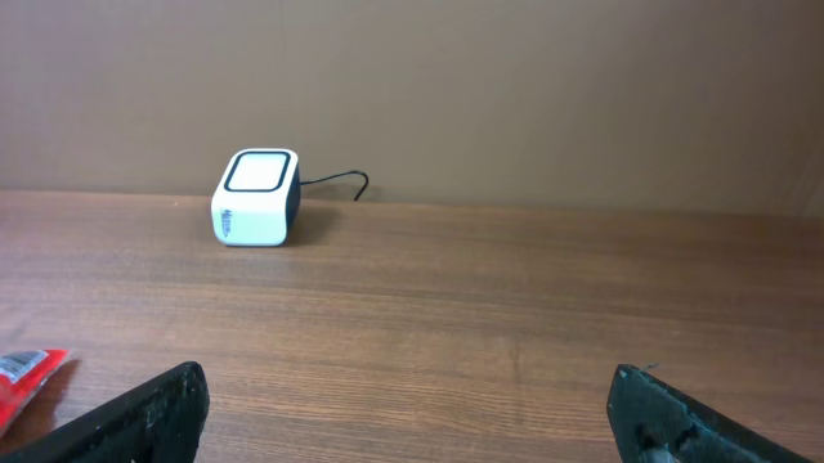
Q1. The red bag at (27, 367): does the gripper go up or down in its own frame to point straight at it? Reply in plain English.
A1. It's down in the gripper's frame.

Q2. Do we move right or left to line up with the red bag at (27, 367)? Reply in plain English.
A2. Pretty sure it's left.

